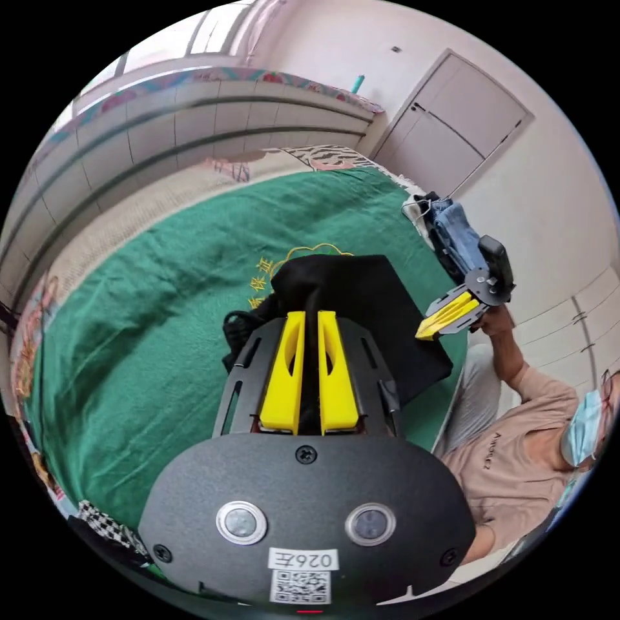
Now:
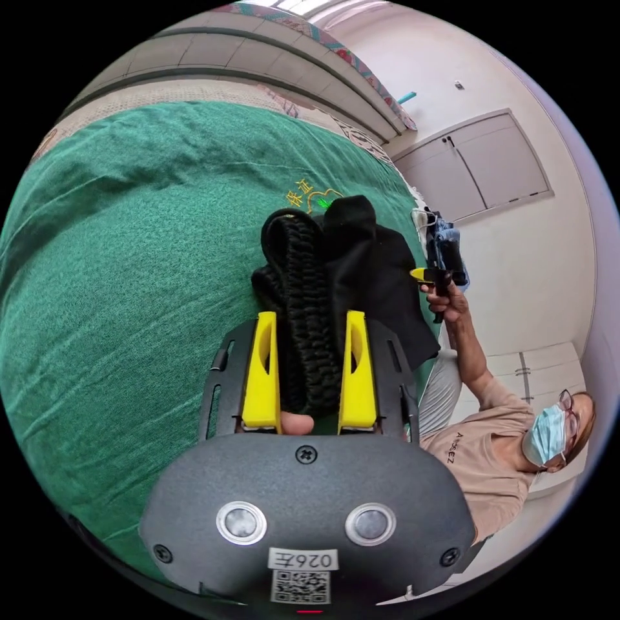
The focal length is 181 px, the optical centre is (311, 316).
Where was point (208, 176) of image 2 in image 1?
[188, 300]
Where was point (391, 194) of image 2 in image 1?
[371, 201]
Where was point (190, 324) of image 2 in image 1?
[207, 411]
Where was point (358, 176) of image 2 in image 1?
[324, 210]
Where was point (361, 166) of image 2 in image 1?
[325, 196]
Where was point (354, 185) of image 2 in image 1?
[322, 224]
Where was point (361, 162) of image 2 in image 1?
[325, 190]
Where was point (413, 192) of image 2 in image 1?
[400, 181]
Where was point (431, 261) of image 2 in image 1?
[439, 250]
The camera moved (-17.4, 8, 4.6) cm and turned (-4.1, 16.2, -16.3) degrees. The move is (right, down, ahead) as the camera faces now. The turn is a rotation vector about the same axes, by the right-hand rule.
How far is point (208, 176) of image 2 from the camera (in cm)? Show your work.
In image 1: (188, 300)
Lens distortion: too large to triangulate
Depth ≈ 21.1 cm
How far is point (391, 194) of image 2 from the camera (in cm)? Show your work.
In image 1: (371, 201)
Lens distortion: too large to triangulate
Depth ≈ 74.3 cm
